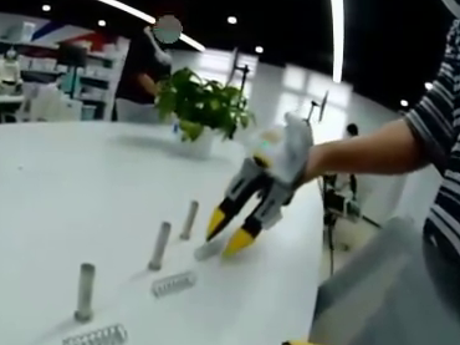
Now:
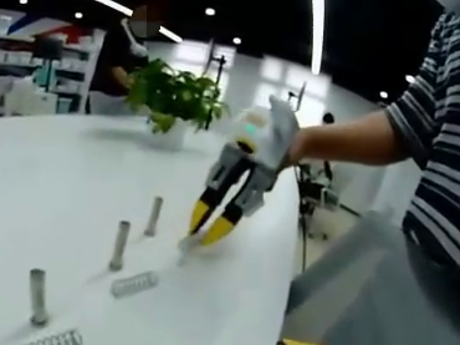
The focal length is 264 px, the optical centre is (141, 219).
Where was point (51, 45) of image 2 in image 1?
[75, 52]
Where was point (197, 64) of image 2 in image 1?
[221, 72]
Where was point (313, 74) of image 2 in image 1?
[335, 82]
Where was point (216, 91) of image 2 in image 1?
[243, 100]
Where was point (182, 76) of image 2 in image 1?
[209, 85]
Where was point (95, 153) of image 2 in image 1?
[125, 160]
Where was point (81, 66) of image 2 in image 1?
[105, 74]
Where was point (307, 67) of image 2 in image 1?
[329, 76]
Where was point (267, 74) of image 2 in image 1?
[290, 83]
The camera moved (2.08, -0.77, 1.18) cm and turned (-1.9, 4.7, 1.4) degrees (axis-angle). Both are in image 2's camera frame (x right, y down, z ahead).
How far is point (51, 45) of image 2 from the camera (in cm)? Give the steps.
In image 1: (75, 52)
Lens distortion: too large to triangulate
Depth by eye ≈ 296.4 cm
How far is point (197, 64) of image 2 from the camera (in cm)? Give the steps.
In image 1: (221, 72)
Lens distortion: too large to triangulate
Depth by eye ≈ 443.9 cm
